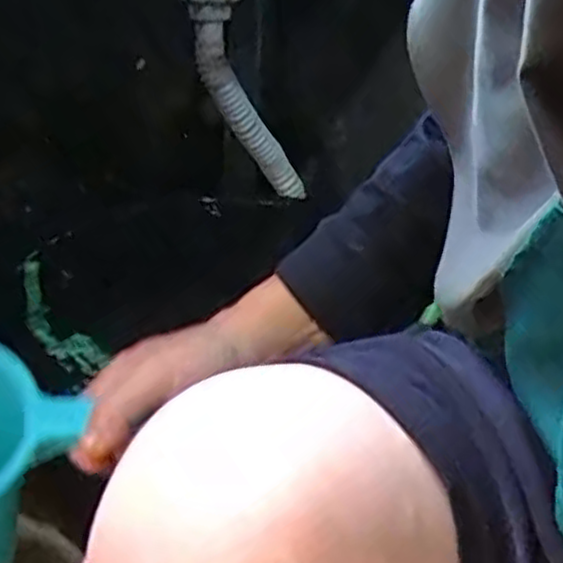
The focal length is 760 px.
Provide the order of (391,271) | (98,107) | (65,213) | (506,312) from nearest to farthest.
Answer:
(506,312) < (391,271) < (98,107) < (65,213)

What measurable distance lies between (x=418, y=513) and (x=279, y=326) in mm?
221

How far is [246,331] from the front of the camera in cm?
42.6

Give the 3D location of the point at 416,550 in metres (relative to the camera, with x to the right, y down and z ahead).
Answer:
(0.039, 0.077, 0.215)

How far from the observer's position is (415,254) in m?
0.448

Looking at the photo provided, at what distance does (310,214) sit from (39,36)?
442 mm

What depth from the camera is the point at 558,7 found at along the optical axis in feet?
0.507

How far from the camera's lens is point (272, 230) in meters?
1.029

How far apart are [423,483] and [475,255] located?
9.9 centimetres

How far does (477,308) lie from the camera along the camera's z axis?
28.1 centimetres

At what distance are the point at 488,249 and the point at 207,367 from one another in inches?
7.51

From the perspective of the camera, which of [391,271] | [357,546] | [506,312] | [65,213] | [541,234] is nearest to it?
[357,546]

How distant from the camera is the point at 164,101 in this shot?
1.115 metres

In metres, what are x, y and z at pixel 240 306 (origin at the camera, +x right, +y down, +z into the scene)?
(-0.023, 0.014, 0.431)

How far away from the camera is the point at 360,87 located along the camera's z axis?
99.5 centimetres

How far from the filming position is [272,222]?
102.4 centimetres

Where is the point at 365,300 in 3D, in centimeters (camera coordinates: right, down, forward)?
(5.0, 1.1, 45.0)

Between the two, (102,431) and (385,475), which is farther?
(102,431)

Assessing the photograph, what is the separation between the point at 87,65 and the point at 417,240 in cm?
57.3

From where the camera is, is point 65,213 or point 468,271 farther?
point 65,213

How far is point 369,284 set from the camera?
1.468 feet

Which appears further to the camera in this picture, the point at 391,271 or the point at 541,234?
the point at 391,271

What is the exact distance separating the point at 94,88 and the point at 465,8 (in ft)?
2.349
